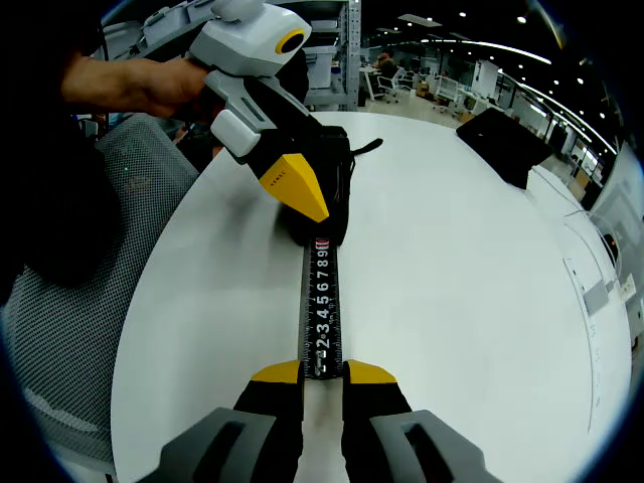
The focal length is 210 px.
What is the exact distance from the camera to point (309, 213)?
0.465ft

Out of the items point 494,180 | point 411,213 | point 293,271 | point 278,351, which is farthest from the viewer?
point 494,180

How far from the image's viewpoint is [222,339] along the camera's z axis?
13.6cm

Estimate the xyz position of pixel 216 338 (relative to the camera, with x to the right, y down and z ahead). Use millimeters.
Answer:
(-80, 62, 137)

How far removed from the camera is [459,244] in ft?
0.618

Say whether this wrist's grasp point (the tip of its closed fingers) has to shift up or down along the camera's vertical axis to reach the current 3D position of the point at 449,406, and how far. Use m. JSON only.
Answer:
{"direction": "down", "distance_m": 0.045}

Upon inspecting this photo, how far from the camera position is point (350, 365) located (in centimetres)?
9.7

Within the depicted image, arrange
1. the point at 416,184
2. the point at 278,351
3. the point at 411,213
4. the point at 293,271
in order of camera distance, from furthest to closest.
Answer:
the point at 416,184 → the point at 411,213 → the point at 293,271 → the point at 278,351

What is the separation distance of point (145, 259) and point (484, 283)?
0.383 m

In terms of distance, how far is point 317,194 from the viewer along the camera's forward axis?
0.447ft

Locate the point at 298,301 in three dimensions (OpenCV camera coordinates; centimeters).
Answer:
(-1.9, 3.4, 15.6)

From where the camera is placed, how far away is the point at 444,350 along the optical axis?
12.9 centimetres

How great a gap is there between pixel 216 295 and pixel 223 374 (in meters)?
0.066

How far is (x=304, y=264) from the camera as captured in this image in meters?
0.170

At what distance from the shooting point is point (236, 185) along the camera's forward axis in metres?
0.252

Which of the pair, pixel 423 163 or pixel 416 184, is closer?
pixel 416 184

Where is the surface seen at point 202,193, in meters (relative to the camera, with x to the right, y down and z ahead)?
(-0.164, -0.084, 0.246)

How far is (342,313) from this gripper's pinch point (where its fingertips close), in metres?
0.033

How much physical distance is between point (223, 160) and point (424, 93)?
5219 mm

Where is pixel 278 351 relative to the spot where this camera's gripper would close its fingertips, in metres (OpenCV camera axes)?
(-0.035, 0.003, 0.008)

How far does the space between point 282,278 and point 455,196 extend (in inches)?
9.38

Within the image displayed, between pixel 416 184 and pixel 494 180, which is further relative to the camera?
pixel 494 180

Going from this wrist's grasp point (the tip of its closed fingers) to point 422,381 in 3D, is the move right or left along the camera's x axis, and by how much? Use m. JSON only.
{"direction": "right", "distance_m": 0.064}

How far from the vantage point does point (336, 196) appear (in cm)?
15.1

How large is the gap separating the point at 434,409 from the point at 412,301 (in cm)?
8.6

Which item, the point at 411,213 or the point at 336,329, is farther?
the point at 411,213

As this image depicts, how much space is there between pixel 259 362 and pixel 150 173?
0.931 feet
